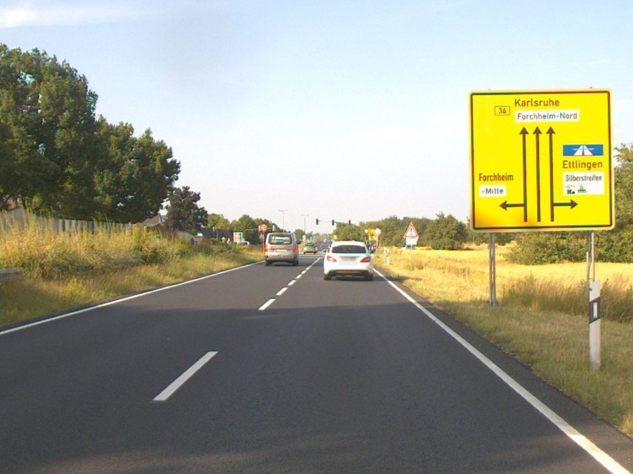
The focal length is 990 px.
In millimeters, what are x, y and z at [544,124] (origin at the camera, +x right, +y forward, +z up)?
(5499, 23632, 2595)

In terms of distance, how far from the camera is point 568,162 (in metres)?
23.6

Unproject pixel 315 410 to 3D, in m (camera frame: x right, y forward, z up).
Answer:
(-0.01, 8.88, -1.48)

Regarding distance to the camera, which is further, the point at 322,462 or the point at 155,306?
the point at 155,306

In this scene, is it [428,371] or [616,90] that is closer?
[428,371]

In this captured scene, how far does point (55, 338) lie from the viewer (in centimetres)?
1498

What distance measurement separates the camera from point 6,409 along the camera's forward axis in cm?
887

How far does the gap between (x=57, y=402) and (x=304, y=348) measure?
5064mm

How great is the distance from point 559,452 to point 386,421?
67.4 inches

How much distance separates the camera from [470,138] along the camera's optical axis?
23.7 meters

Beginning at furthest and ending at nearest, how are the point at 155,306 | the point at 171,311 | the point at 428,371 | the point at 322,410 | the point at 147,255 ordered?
the point at 147,255
the point at 155,306
the point at 171,311
the point at 428,371
the point at 322,410

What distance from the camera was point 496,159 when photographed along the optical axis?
77.6ft

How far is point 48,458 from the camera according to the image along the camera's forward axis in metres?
6.97

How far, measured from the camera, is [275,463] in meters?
6.71

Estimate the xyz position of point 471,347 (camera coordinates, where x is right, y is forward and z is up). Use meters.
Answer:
(2.17, 13.74, -1.49)

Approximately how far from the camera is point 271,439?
7564mm

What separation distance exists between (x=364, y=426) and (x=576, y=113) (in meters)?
17.1

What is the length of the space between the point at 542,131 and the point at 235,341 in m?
12.0

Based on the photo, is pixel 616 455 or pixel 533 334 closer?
pixel 616 455

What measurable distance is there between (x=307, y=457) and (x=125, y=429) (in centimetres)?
181

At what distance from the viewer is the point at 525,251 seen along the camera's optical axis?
65589 mm

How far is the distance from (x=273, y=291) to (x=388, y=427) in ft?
67.6

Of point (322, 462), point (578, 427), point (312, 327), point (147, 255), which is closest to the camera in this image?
point (322, 462)
